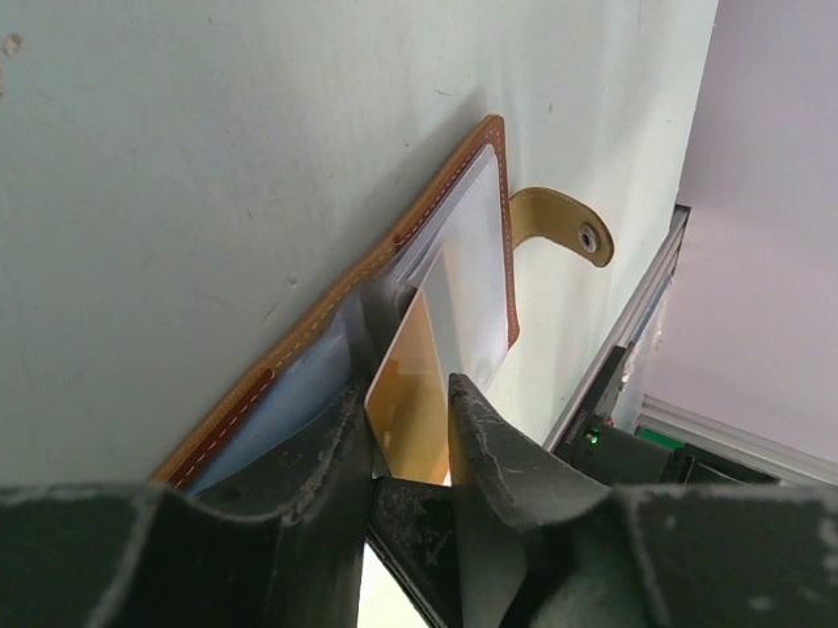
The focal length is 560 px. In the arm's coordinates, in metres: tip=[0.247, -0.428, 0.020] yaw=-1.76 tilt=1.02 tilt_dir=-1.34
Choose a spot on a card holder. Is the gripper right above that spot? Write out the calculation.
Card holder: pixel (540, 212)
Going straight down, the gripper lands at: (408, 382)
Error right in the image ~ 0.076 m
Error up in the image ~ 0.025 m
Image right, in the arm's axes = (cos(yaw), sin(yaw)) = (cos(-1.76), sin(-1.76)) = (-0.188, -0.982)
Image up, in the arm's axes = (-sin(yaw), cos(yaw)) = (0.982, -0.188)
Move = error right * image right + error up * image up = 0.076 * (-0.188, -0.982) + 0.025 * (0.982, -0.188) = (0.010, -0.079) m
Target = tip + move = (0.247, -0.428) + (0.010, -0.079) = (0.257, -0.507) m
Length of the move = sqrt(0.010**2 + (-0.079)**2) = 0.080 m
Lined up (within 0.02 m)? 0.080 >= 0.02, so no
